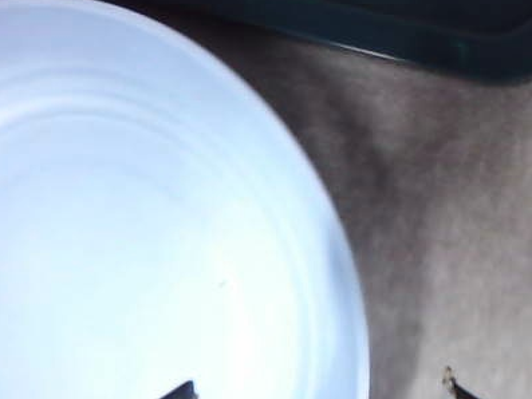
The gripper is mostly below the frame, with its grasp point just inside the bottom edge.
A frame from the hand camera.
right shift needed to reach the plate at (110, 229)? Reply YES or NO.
NO.

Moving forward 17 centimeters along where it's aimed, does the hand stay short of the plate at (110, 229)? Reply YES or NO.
NO.

